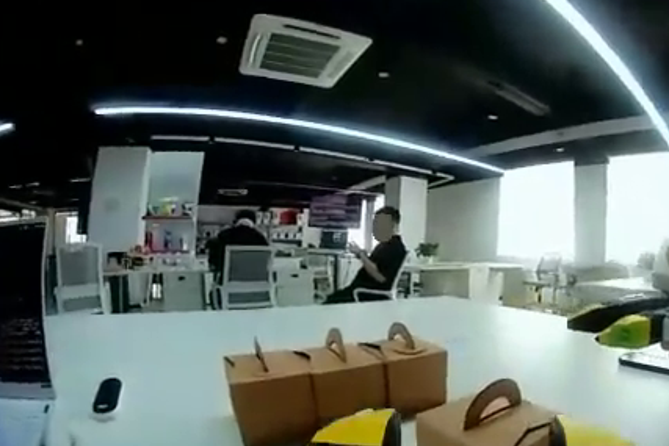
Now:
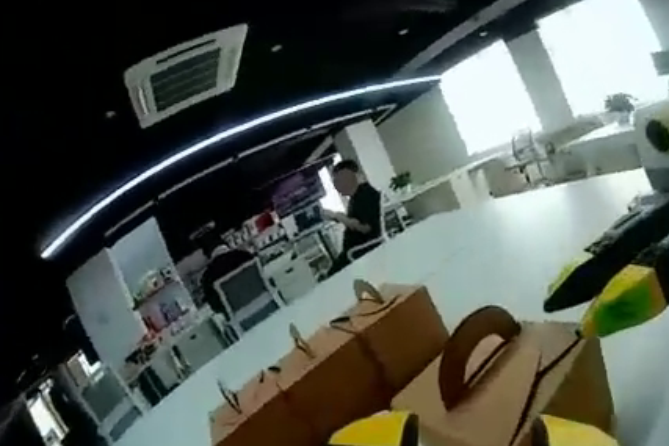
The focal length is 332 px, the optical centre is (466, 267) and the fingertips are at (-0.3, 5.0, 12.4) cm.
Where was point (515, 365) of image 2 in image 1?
[513, 421]
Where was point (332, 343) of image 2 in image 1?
[361, 359]
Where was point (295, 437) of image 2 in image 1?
[304, 409]
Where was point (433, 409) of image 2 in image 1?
[453, 426]
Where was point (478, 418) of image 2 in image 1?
[484, 439]
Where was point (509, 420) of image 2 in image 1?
out of view
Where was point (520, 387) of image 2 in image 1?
[515, 432]
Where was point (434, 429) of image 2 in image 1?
[450, 437]
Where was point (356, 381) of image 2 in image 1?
[364, 396]
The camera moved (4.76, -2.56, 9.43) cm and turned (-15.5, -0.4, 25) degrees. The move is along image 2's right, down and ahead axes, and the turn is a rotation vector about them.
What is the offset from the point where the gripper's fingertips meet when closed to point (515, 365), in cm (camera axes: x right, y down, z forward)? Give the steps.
In image 1: (513, 421)
Lens distortion: too large to triangulate
Depth ≈ 17.4 cm
Right of the camera ≈ 2.7 cm
Down from the camera ≈ 5.3 cm
From the fingertips = (right, down, depth) - fingertips = (2.7, 5.3, 17.4) - (-0.3, 5.0, 12.4) = (3.0, 0.3, 5.0) cm
Would the fingertips close on that exact spot? no
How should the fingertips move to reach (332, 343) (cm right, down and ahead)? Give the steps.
In image 1: (361, 359)
Lens distortion: too large to triangulate
Depth ≈ 30.9 cm
Right of the camera ≈ -13.5 cm
Down from the camera ≈ 7.7 cm
From the fingertips = (right, down, depth) - fingertips = (-13.5, 7.7, 30.9) - (-0.3, 5.0, 12.4) = (-13.2, 2.7, 18.5) cm
Would the fingertips close on that exact spot? no
